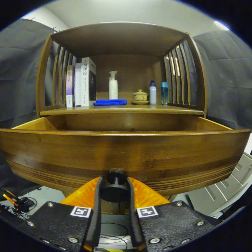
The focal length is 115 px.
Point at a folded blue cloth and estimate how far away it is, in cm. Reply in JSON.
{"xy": [110, 102], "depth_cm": 49.3}
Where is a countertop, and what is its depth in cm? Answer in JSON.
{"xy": [122, 110], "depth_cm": 29.8}
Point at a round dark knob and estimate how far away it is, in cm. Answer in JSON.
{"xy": [115, 189], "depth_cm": 11.1}
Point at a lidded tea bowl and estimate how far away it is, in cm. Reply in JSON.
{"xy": [140, 96], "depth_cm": 51.2}
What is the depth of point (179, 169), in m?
0.139
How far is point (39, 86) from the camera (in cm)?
29.6
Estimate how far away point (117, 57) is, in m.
0.550
